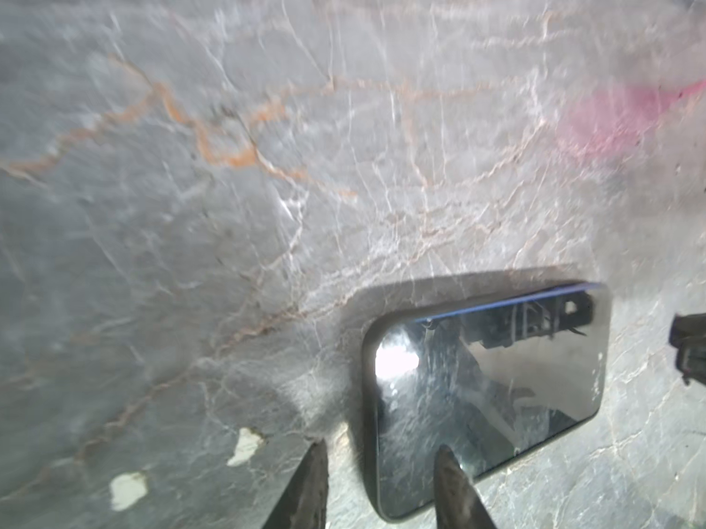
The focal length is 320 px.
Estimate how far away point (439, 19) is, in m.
0.135
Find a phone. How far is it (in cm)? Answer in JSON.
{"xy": [482, 373], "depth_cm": 13.0}
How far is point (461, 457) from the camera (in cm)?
12.9
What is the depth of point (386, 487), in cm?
11.3
